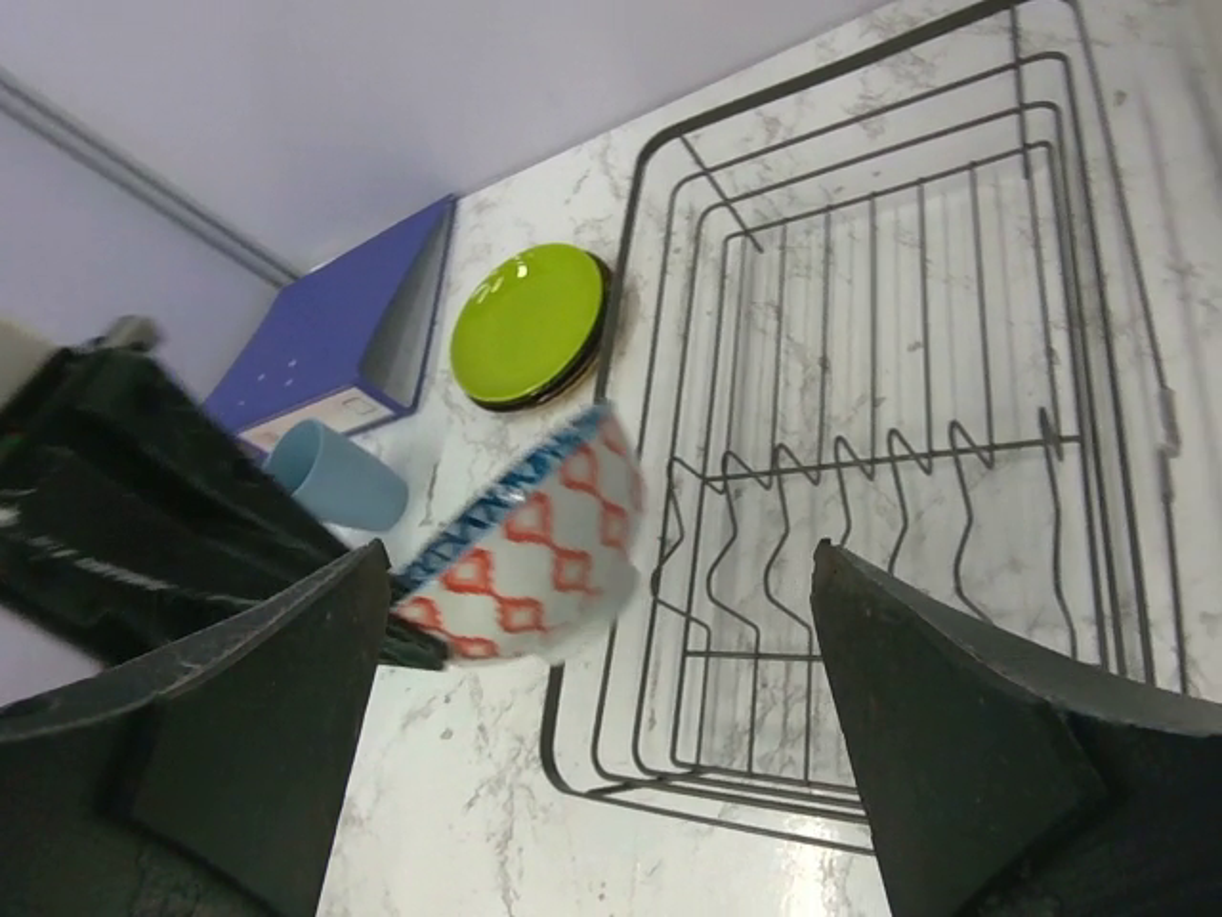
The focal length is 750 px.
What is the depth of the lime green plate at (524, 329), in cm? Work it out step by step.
Real span ≈ 15.2 cm
Opposite edges: (463, 389), (594, 258)
Span in pixels = √((594 − 463)² + (389 − 258)²) = 185 px
Depth = focal length × real span / span in pixels = 750 × 15.2 / 185 = 61.6 cm
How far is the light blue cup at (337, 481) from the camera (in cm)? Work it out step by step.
Real span ≈ 12.1 cm
Opposite edges: (280, 442), (398, 523)
Span in pixels = √((398 − 280)² + (523 − 442)²) = 143 px
Depth = focal length × real span / span in pixels = 750 × 12.1 / 143 = 63.5 cm
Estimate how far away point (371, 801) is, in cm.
55.4
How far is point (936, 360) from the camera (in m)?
0.44
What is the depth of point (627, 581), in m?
0.26
